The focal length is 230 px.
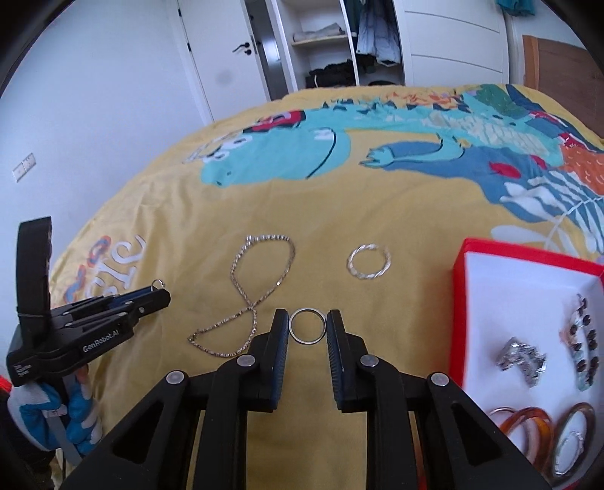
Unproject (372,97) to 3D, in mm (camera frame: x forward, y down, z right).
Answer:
(652, -559, 229)

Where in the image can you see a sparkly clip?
[522, 359]

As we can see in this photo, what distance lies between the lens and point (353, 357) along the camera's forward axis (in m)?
0.082

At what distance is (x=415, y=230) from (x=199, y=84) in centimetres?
241.7

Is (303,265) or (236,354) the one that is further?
(303,265)

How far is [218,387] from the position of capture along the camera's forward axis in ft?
0.203

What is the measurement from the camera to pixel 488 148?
11.91 inches

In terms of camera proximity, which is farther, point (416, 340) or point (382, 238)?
point (382, 238)

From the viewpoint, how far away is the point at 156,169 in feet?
1.991

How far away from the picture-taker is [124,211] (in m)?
0.423

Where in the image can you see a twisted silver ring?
(369, 261)

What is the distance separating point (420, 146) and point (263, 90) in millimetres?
1560

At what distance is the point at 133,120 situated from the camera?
3.780 feet

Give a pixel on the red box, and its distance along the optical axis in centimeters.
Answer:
(458, 301), 14.0 centimeters

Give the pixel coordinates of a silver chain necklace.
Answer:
[250,297]

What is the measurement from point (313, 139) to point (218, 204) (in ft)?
0.793

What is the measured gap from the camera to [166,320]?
0.198 meters

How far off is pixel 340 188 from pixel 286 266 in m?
0.132

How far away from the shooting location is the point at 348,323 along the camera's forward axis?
167 millimetres

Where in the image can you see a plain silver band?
(307, 326)

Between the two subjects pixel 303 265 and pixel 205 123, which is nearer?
pixel 303 265

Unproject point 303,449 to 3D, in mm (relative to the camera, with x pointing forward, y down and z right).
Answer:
(109, 121, -2)
